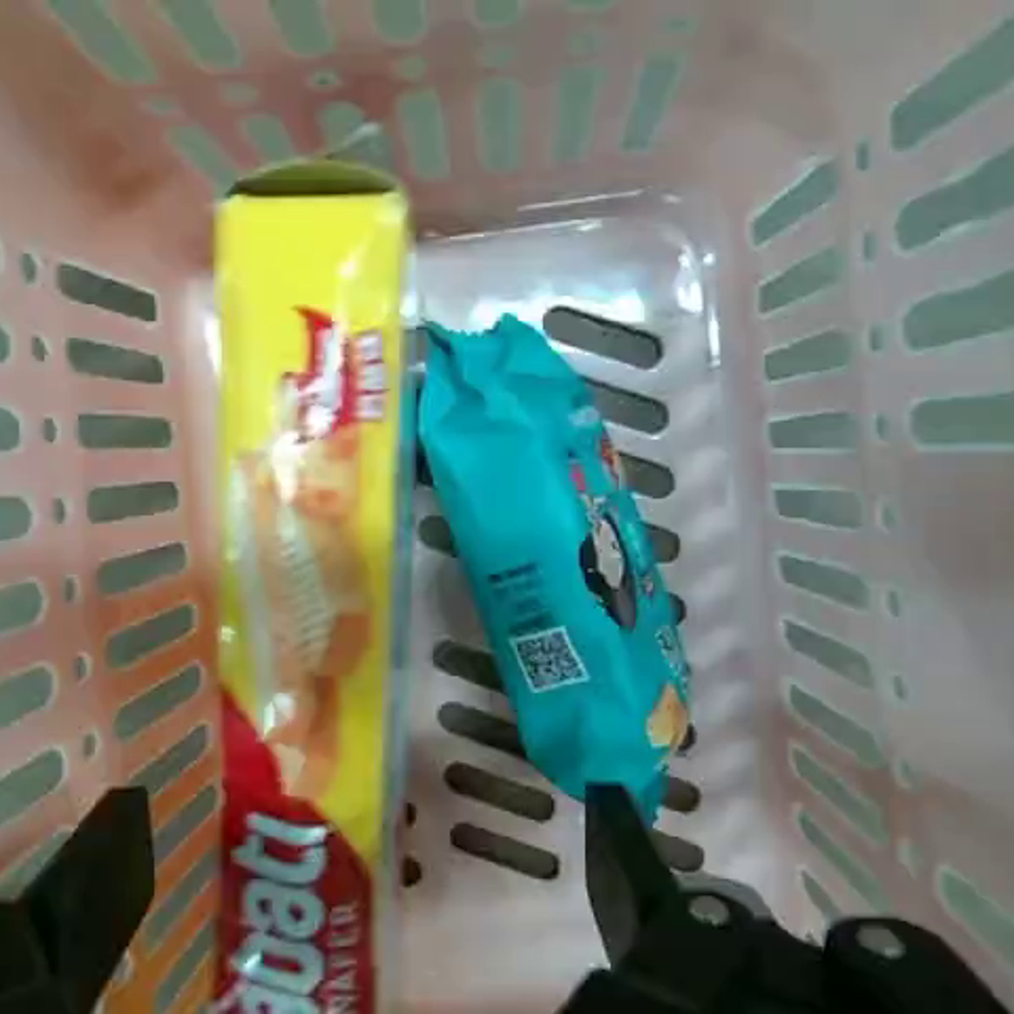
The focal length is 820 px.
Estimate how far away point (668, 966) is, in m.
0.086
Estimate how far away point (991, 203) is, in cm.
11.8
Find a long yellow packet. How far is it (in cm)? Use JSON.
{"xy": [301, 613], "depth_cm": 14.1}
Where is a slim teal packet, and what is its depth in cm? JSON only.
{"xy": [554, 550], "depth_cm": 18.4}
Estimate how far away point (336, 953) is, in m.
0.147
